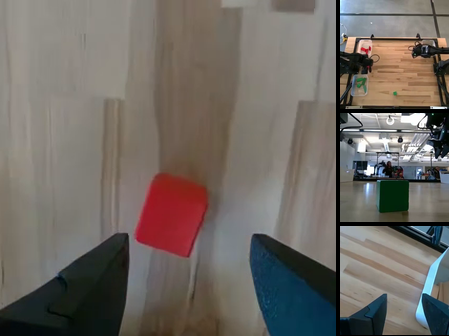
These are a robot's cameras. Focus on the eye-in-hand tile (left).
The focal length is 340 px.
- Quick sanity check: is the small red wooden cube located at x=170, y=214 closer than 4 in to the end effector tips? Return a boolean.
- true
